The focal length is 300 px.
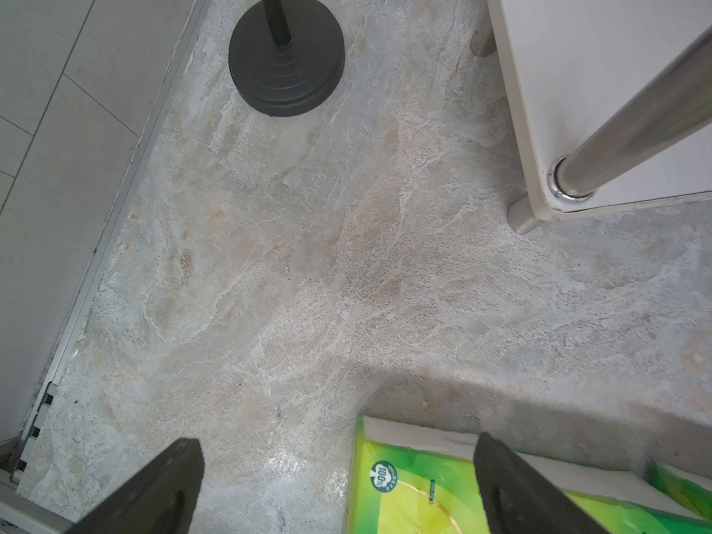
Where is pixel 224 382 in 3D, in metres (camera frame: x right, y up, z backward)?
(-0.113, -0.092, -0.244)

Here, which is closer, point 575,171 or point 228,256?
point 575,171

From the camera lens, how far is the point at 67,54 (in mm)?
251

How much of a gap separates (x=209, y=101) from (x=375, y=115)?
164mm

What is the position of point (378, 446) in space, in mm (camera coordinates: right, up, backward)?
(13, -101, -177)

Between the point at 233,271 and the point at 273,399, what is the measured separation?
4.28 inches

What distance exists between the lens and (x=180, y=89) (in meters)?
0.29

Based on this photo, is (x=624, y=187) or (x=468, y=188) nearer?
(x=624, y=187)

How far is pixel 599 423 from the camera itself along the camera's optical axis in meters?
0.23

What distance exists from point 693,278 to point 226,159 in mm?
401

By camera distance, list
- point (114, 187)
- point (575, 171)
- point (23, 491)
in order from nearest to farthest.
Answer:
1. point (575, 171)
2. point (23, 491)
3. point (114, 187)

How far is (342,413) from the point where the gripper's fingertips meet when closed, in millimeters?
156

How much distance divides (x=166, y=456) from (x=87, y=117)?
33.6cm

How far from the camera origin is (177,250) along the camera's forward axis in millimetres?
266

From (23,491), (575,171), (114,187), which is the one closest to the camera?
(575,171)

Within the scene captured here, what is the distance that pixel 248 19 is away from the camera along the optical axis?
0.932 feet

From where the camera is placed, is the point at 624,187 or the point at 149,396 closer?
the point at 624,187

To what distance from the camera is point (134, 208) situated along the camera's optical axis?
27.4 centimetres

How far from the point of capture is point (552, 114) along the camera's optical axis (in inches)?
8.20

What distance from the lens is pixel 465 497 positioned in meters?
0.17

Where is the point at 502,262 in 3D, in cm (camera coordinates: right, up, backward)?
(12.1, 0.2, -25.5)

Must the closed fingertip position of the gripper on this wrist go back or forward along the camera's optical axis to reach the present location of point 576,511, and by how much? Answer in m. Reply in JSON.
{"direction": "back", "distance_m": 0.031}

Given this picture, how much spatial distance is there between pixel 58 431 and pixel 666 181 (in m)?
0.49

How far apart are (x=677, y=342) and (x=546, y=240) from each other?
117mm

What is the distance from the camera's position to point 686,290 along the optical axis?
0.25 m

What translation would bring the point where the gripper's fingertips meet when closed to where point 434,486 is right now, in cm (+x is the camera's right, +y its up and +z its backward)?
(4.9, -6.4, -7.6)

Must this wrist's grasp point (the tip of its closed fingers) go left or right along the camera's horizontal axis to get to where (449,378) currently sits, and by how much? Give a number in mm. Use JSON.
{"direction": "right", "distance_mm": 79}
